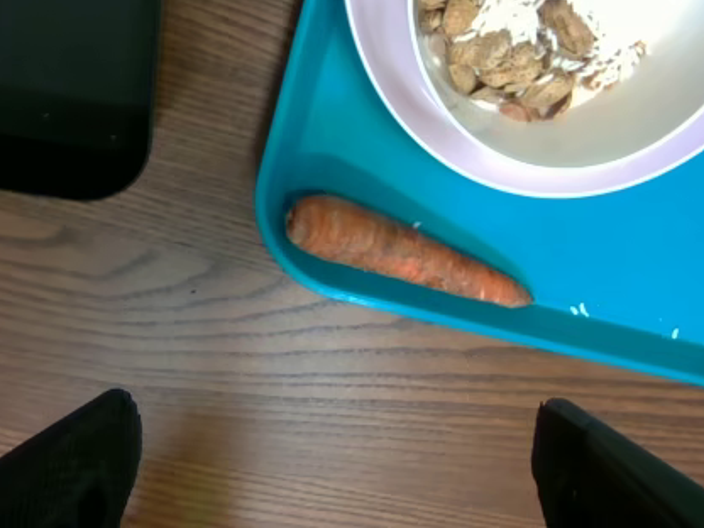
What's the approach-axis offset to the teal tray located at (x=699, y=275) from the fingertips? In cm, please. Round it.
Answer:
Approximately 17 centimetres
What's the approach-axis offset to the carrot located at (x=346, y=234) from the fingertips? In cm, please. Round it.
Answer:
Approximately 13 centimetres
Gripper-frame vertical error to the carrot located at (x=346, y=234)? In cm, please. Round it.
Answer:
Down 3 centimetres
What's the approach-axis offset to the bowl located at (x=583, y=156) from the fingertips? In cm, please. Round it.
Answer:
Approximately 12 centimetres
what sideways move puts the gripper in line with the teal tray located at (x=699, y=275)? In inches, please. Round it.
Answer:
Right 7 inches
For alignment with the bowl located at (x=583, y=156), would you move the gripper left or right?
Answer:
Right
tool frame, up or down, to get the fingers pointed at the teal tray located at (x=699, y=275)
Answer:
Down
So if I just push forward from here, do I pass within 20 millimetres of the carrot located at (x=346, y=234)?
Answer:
No
